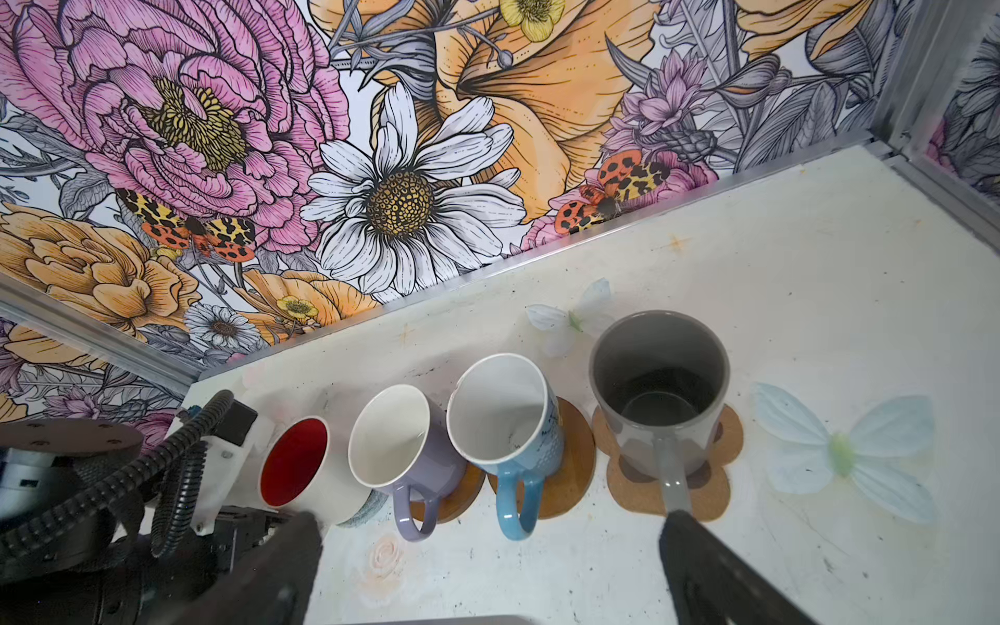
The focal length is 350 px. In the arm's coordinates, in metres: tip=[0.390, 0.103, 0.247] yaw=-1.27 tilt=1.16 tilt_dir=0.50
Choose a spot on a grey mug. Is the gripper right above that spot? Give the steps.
Grey mug: pixel (658, 357)
Where the gripper would land: (613, 582)
Error right in the image ≈ 0.072 m
Error up in the image ≈ 0.130 m
Image right, in the arm's axes = (cos(yaw), sin(yaw)) = (cos(-1.27), sin(-1.27)) = (0.296, -0.955)
Image up, in the arm's axes = (-sin(yaw), cos(yaw)) = (0.955, 0.296)
Move = error right × image right + error up × image up = 0.072 × (0.296, -0.955) + 0.130 × (0.955, 0.296) = (0.145, -0.030) m
New position = tip + move = (0.390, 0.103) + (0.145, -0.030) = (0.535, 0.073) m
Distance to move = √(0.145² + (-0.030)²) = 0.148 m
Lined up (within 0.02 m)? 0.148 ≥ 0.02, so no
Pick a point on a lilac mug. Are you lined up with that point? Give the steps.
Lilac mug: pixel (401, 444)
Where the gripper would land: (613, 582)
Error right in the image ≈ -0.181 m
Error up in the image ≈ 0.115 m
Image right, in the arm's axes = (cos(yaw), sin(yaw)) = (cos(-1.27), sin(-1.27)) = (0.296, -0.955)
Image up, in the arm's axes = (-sin(yaw), cos(yaw)) = (0.955, 0.296)
Move = error right × image right + error up × image up = -0.181 × (0.296, -0.955) + 0.115 × (0.955, 0.296) = (0.056, 0.207) m
New position = tip + move = (0.390, 0.103) + (0.056, 0.207) = (0.446, 0.310) m
Distance to move = √(0.056² + 0.207²) = 0.214 m
Lined up (within 0.02 m)? 0.214 ≥ 0.02, so no
